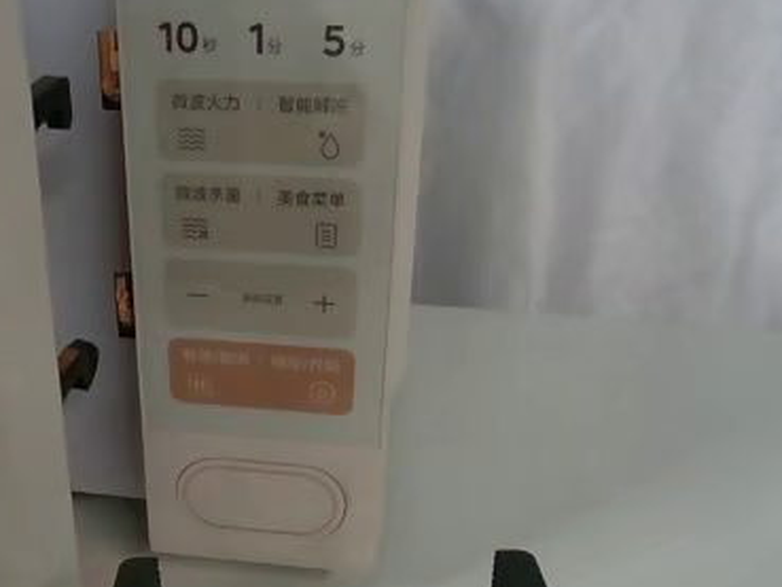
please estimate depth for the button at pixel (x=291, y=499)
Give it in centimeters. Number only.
27.9
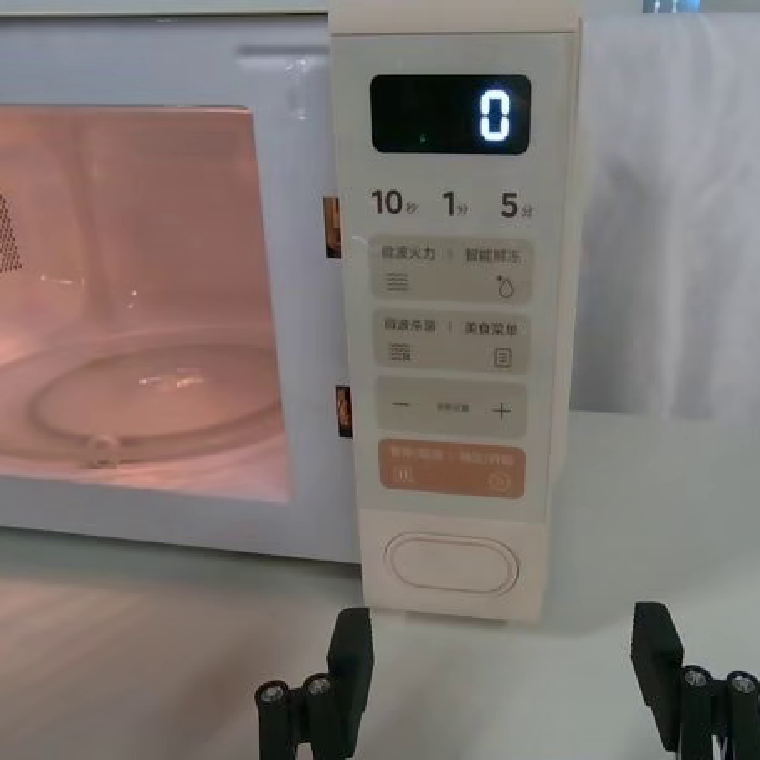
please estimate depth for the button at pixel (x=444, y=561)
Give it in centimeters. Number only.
28.2
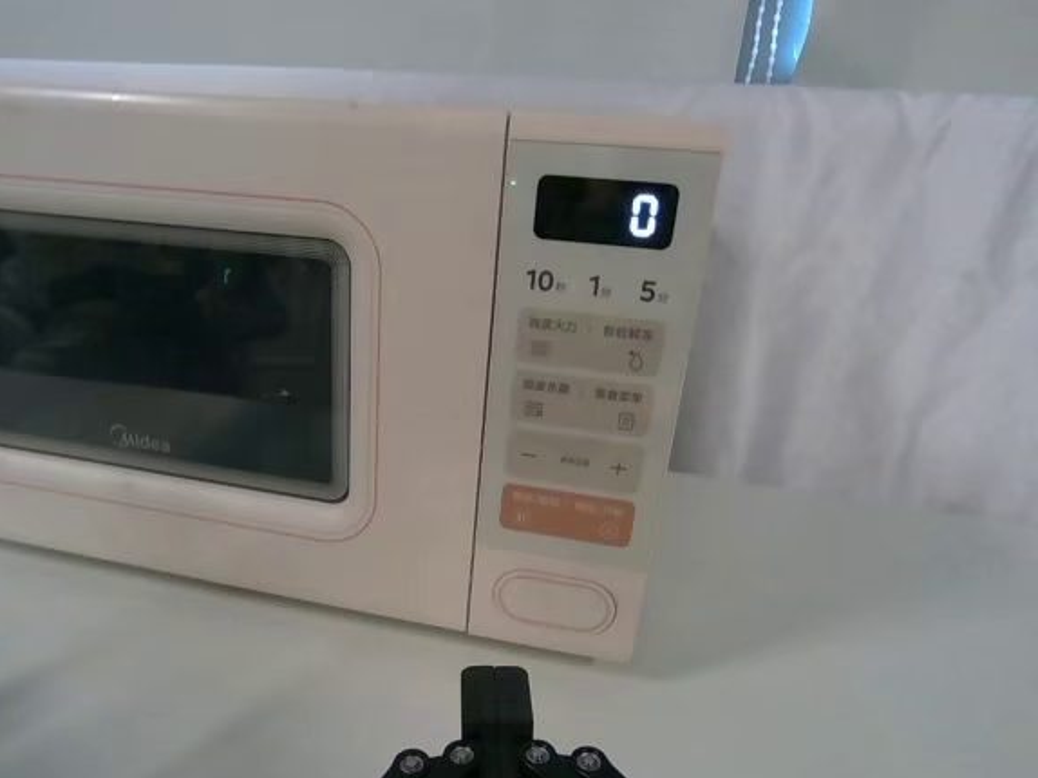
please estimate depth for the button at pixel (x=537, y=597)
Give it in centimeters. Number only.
33.7
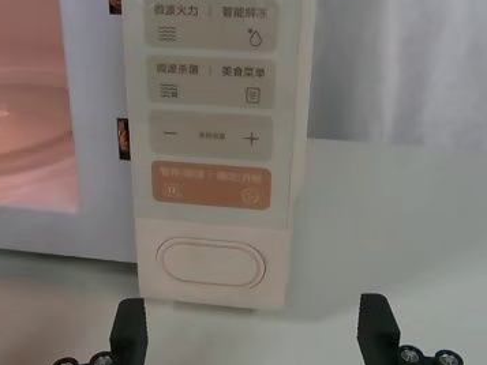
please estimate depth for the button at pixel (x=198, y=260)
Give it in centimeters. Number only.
28.3
